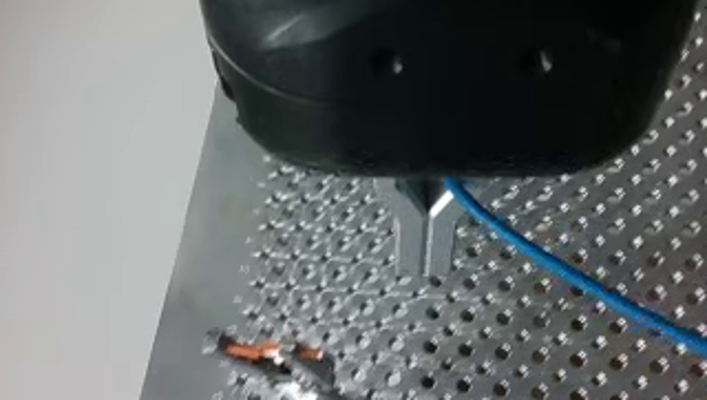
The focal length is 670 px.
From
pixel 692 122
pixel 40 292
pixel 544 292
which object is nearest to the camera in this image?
pixel 544 292

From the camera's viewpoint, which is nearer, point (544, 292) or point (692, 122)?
point (544, 292)

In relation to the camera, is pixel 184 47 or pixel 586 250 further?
pixel 184 47

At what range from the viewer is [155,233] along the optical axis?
0.46 metres

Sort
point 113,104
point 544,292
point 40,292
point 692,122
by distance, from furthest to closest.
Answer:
1. point 113,104
2. point 40,292
3. point 692,122
4. point 544,292

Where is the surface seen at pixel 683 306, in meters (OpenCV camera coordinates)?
(0.178, 0.057, 0.358)

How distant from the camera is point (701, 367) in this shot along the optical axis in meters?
0.34

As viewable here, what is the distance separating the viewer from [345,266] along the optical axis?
411mm

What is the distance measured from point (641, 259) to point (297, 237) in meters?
0.20

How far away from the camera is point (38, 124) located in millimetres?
524

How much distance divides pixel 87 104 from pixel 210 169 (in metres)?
0.13

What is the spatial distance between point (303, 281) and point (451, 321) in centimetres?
9.4

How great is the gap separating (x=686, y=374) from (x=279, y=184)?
10.42 inches

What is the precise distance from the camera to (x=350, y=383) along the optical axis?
37.9 cm

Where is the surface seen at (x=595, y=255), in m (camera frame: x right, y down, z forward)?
(0.138, 0.032, 0.380)

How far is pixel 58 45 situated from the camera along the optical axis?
0.56m

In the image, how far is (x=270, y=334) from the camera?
40.6 cm

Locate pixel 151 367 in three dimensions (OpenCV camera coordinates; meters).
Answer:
(-0.123, 0.102, 0.410)

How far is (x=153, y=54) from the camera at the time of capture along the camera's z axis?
0.53 m

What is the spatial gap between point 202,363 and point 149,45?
0.27 metres

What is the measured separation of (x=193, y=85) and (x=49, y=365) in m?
0.22

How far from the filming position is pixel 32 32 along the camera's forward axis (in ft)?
1.89
